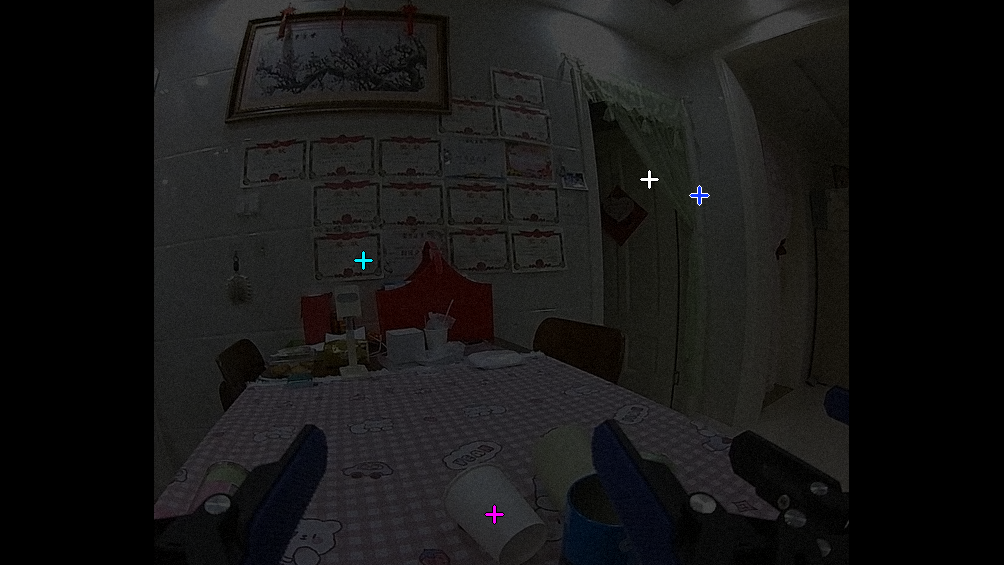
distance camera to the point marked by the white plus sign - 2304 millimeters
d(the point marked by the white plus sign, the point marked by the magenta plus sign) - 2443 millimeters
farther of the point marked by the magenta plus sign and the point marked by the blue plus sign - The point marked by the blue plus sign
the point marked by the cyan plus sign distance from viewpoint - 1359 millimeters
